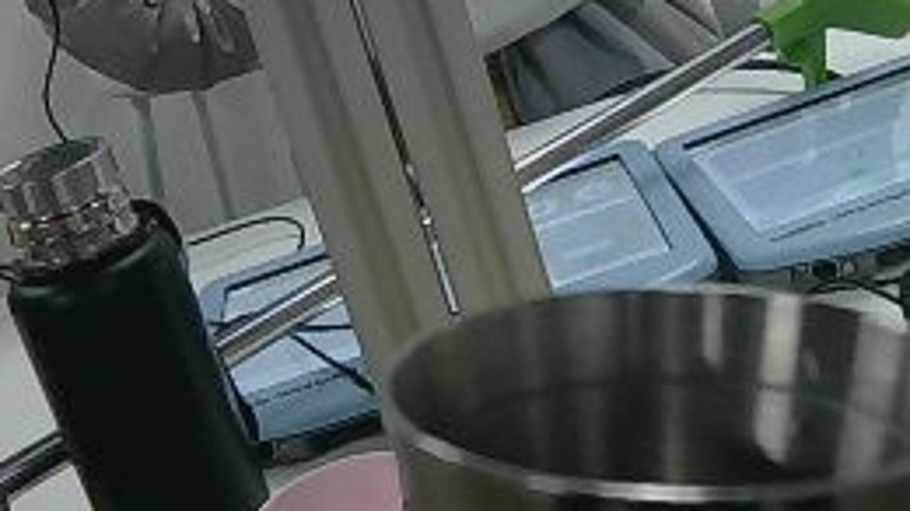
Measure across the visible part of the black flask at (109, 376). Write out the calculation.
Physical span ≈ 6.7 cm
Opposite edges: (51, 401), (209, 335)
Span in pixels = √((209 - 51)² + (401 - 335)²) = 171 px
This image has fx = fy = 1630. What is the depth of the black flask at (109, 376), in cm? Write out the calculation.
Depth = focal length · physical span / span in pixels = 1630 · 6.7 / 171 = 63.9 cm
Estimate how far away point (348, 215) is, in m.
0.489
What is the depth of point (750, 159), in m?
0.977
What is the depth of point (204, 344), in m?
0.679
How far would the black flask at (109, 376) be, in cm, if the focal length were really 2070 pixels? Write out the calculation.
Depth = focal length · physical span / span in pixels = 2070 · 6.7 / 171 = 81.1 cm
